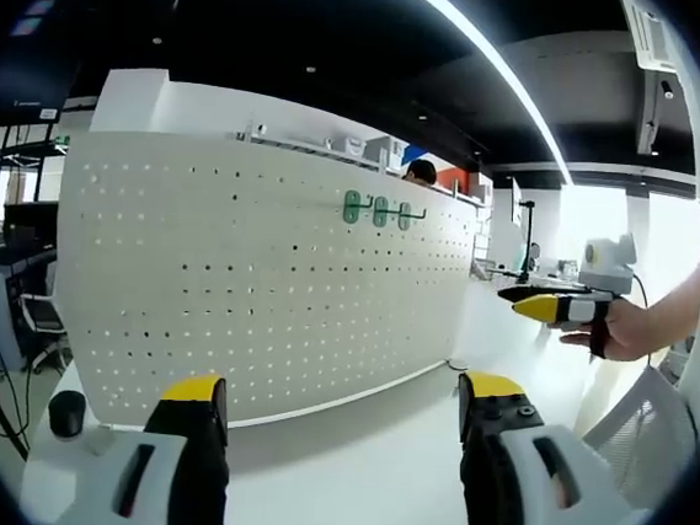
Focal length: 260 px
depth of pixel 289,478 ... 22.0 cm.
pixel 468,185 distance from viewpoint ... 433.1 cm.
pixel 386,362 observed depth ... 44.0 cm.
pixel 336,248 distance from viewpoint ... 34.1 cm.
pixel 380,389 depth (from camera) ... 44.4 cm.
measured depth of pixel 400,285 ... 42.4 cm.
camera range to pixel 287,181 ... 28.7 cm.
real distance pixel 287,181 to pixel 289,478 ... 35.5 cm.
